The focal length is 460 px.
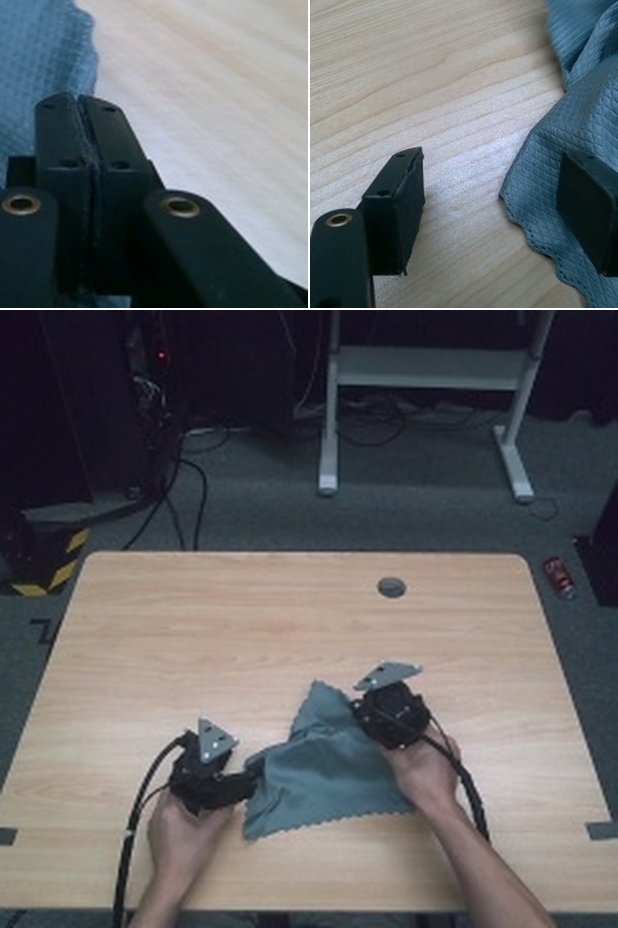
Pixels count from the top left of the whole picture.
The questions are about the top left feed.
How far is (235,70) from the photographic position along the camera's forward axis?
0.181 metres

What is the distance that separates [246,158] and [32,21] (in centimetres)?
8.9

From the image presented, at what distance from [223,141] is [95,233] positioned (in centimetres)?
9.4

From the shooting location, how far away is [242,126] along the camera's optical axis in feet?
0.567

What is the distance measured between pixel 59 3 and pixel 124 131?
90 millimetres

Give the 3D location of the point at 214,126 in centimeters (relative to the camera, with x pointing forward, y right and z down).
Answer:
(16.9, 2.0, -1.0)

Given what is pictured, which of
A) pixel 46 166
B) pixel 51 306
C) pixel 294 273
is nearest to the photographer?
pixel 51 306

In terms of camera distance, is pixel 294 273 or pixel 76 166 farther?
pixel 294 273

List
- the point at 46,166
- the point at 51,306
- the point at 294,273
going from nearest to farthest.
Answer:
1. the point at 51,306
2. the point at 46,166
3. the point at 294,273

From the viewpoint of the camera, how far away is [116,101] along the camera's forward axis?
0.529ft

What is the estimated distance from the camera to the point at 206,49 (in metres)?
0.181

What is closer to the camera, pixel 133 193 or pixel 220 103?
pixel 133 193

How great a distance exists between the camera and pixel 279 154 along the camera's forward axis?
0.567ft

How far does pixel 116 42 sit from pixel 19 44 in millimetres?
37

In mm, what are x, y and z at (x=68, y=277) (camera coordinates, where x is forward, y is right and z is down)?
(81, -15, 22)

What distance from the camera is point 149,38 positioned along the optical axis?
0.577ft

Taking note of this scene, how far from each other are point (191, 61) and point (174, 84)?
0.013m

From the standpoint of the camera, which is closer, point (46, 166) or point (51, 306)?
point (51, 306)

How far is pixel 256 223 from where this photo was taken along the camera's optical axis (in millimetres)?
160

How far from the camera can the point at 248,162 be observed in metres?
0.168

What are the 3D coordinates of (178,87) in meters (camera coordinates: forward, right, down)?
(0.171, 0.008, -0.024)

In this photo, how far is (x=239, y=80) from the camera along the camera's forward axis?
18.0cm
